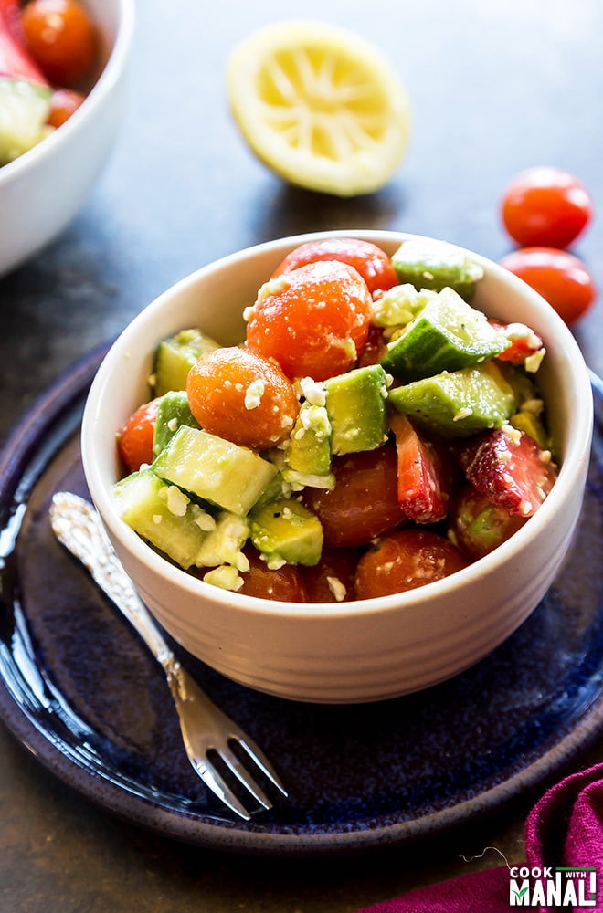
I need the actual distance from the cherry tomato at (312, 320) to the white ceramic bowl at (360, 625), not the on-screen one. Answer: 7 cm.
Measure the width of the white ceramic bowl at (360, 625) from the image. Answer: 11 cm.
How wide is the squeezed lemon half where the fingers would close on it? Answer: 7 cm.
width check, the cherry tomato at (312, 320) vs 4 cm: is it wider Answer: No.
